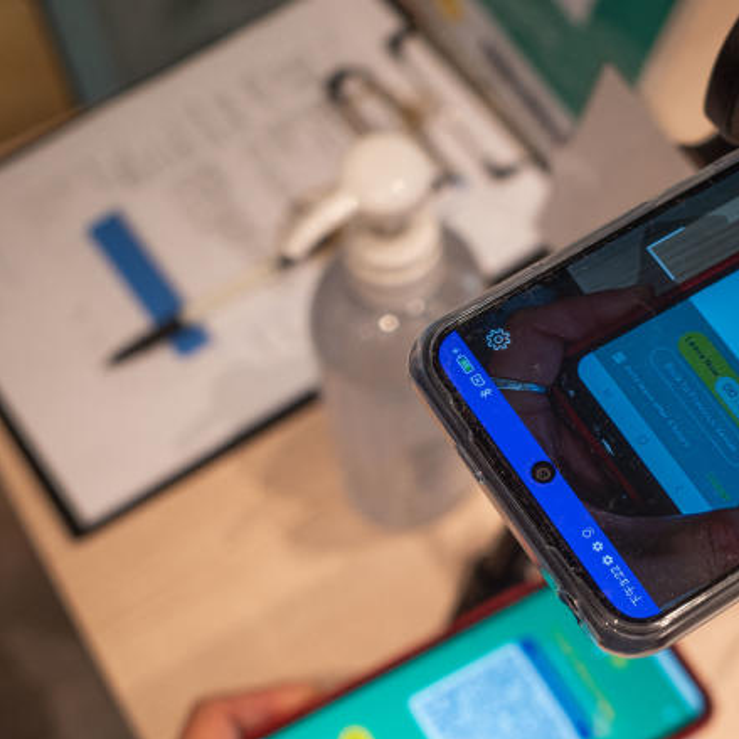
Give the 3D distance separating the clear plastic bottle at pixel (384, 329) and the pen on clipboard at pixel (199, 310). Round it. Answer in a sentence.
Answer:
From the clear plastic bottle at pixel (384, 329) to the pen on clipboard at pixel (199, 310) it is 0.13 m.
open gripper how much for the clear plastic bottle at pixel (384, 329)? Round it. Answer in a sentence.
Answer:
Width-wise, the clear plastic bottle at pixel (384, 329) comes in at 0.06 m.
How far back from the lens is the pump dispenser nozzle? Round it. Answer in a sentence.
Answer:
Measured from the camera, the pump dispenser nozzle is 0.39 m away.
